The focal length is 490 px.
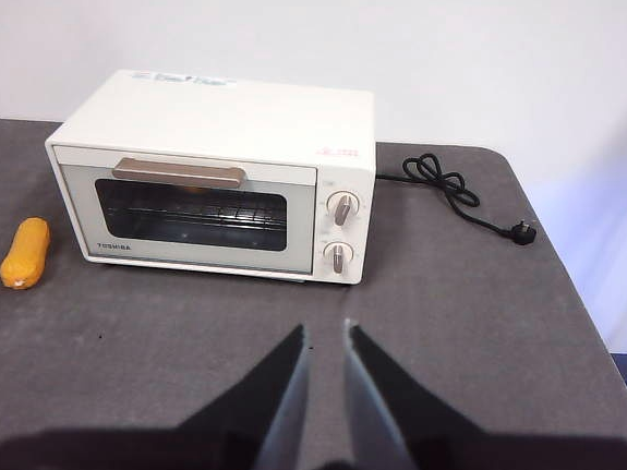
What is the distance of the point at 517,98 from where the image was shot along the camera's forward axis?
3.138ft

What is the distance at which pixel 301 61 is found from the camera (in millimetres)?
916

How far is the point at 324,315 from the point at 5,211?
1.679ft

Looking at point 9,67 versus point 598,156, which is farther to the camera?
point 598,156

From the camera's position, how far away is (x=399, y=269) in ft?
2.346

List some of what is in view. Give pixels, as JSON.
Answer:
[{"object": "black power cord", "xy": [455, 193]}]

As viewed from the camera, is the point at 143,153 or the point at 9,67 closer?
the point at 143,153

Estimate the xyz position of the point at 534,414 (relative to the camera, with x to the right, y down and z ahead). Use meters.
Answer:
(0.247, 0.201, 0.541)

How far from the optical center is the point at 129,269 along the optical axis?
67.8cm

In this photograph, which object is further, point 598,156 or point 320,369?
point 598,156

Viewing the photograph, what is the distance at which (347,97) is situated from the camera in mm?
675

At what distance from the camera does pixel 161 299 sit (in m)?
0.641

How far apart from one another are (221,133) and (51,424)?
353 mm

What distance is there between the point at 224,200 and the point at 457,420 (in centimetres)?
53.7

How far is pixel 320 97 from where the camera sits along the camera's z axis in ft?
2.199

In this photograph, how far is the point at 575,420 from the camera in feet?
1.766

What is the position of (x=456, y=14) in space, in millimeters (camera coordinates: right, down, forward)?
(249, -385, 857)

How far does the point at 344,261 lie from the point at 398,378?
0.525m
